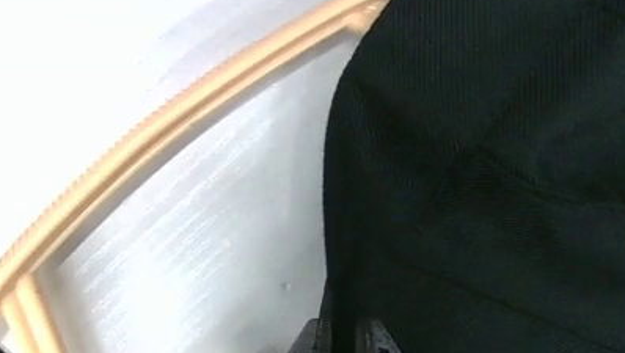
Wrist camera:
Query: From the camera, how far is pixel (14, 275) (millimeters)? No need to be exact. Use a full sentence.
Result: From where the picture was taken, pixel (14, 275) is about 152 millimeters away.
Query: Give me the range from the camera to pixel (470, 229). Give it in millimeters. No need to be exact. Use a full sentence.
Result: The estimated depth of pixel (470, 229) from the camera is 163 millimeters.
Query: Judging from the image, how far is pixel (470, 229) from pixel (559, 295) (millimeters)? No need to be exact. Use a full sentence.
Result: The distance from pixel (470, 229) to pixel (559, 295) is 30 millimeters.
